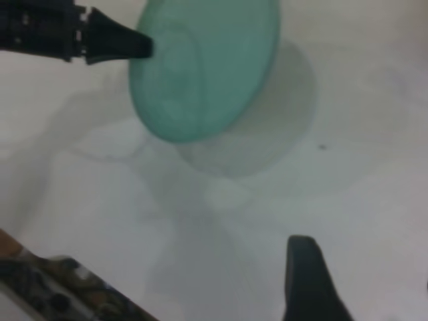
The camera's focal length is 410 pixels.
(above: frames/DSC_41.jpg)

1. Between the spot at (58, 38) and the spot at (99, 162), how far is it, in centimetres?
Approx. 21.4 cm
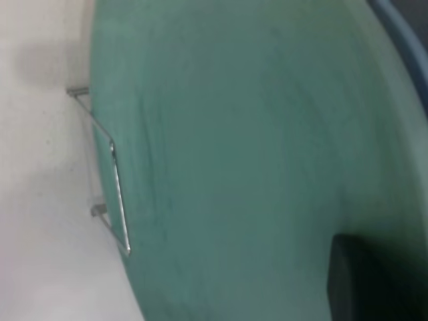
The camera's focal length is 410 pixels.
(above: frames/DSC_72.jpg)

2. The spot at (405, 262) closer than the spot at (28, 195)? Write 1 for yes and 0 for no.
1
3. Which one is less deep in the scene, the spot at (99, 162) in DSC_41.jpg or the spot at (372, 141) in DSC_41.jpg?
The spot at (372, 141) in DSC_41.jpg
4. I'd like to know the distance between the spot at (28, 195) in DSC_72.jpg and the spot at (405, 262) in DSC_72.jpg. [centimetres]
Approx. 24.9 cm
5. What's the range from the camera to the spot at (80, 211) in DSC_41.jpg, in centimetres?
Approx. 56.1 cm
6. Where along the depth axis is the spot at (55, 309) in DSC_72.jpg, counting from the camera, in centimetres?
Approx. 31.0 cm
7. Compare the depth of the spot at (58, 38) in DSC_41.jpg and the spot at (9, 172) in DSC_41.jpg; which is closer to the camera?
The spot at (58, 38) in DSC_41.jpg
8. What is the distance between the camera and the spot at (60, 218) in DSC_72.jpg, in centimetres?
Approx. 29.7 cm
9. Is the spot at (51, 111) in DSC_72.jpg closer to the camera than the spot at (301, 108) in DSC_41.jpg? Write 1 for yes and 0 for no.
1
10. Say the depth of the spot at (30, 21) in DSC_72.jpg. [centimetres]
Approx. 26.2 cm
